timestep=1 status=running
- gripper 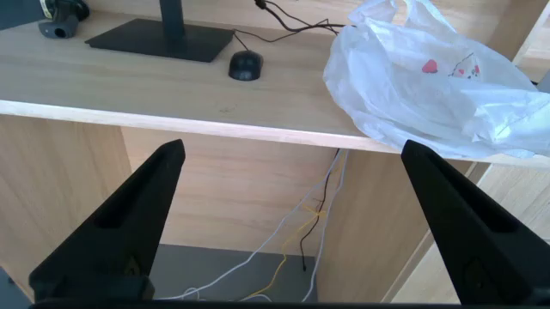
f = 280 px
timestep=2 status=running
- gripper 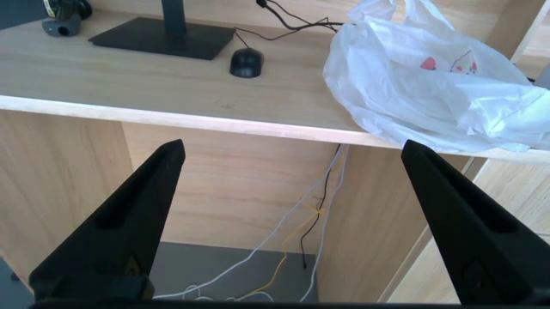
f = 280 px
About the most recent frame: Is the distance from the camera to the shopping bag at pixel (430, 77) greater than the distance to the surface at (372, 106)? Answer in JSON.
{"value": false}
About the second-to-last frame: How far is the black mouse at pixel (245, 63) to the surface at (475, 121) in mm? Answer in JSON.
{"value_mm": 303}
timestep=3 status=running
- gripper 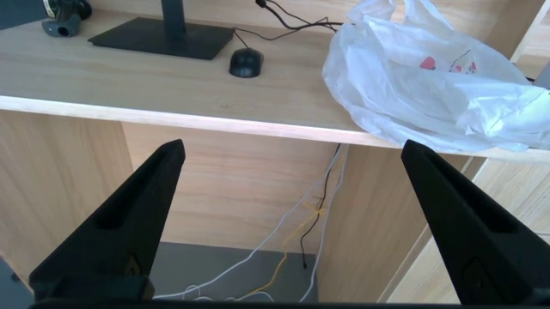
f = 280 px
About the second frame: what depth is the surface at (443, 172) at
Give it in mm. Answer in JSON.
{"value_mm": 107}
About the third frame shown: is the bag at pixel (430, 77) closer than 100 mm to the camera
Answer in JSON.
{"value": false}
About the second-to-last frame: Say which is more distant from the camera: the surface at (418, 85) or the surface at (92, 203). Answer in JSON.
{"value": "surface at (92, 203)"}
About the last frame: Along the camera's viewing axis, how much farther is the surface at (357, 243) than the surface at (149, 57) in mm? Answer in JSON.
{"value_mm": 261}
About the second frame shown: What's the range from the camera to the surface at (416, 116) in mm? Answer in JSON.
{"value_mm": 268}
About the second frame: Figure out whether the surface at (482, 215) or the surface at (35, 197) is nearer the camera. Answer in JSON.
{"value": "surface at (482, 215)"}
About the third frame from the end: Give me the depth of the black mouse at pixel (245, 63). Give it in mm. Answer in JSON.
{"value_mm": 412}
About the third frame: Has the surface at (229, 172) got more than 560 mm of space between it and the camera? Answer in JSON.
{"value": true}
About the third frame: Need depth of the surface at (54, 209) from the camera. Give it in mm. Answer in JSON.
{"value_mm": 626}
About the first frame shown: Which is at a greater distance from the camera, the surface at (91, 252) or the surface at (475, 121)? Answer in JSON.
{"value": "surface at (475, 121)"}
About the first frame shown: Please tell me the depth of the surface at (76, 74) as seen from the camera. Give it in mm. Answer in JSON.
{"value_mm": 380}
